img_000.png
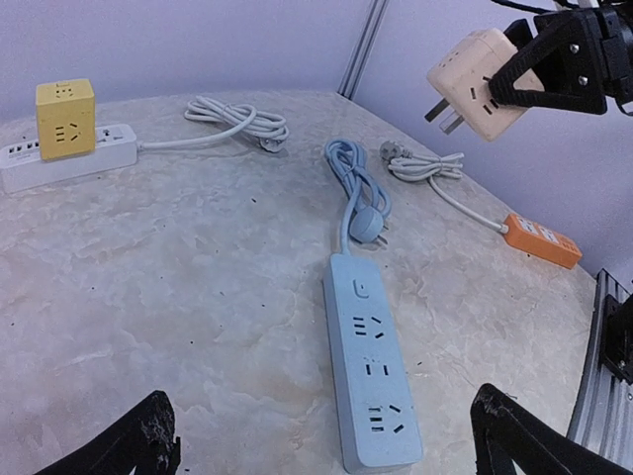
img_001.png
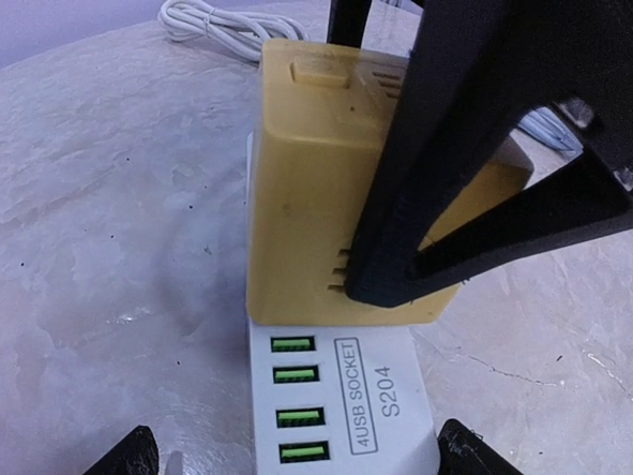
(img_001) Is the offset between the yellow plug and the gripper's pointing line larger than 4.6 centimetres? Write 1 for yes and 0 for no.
1
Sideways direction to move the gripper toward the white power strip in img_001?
right
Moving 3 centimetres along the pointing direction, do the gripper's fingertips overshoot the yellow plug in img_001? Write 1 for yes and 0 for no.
1
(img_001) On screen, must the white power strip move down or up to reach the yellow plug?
up
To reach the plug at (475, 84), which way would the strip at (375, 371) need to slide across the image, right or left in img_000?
right
